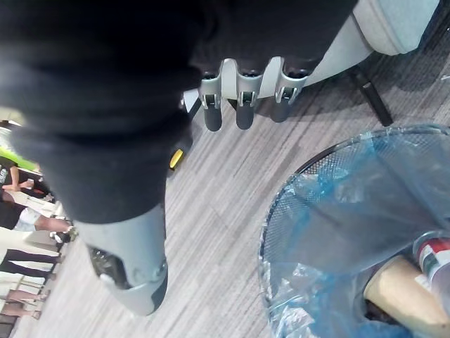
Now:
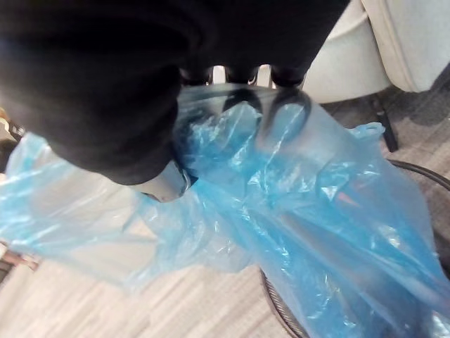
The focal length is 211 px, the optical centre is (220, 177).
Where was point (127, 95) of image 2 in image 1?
on the gripper
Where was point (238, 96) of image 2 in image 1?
moved
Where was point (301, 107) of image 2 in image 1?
moved
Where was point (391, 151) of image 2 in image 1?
[385, 125]
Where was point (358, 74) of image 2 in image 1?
[335, 45]
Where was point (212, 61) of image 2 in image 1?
on the gripper
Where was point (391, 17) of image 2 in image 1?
out of view
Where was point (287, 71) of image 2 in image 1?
on the gripper
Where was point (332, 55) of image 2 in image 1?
hidden
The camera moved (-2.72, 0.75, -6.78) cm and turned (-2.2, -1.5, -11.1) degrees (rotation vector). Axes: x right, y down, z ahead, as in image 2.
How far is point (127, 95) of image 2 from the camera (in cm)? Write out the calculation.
In image 1: it moves with the camera, so can't triangulate
Estimated depth ≈ 5.1 cm
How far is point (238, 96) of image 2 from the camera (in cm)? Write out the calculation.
In image 1: it moved, so can't triangulate
Estimated depth ≈ 9.1 cm
